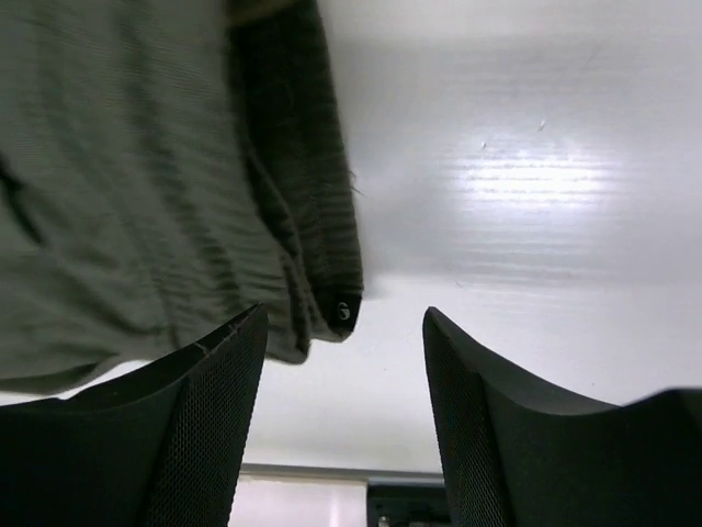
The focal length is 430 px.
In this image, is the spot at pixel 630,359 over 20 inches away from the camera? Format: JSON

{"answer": false}

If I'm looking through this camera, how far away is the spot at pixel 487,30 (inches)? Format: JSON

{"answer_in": 5.7}

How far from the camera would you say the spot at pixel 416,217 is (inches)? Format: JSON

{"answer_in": 7.6}

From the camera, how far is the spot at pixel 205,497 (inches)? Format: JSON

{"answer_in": 3.6}

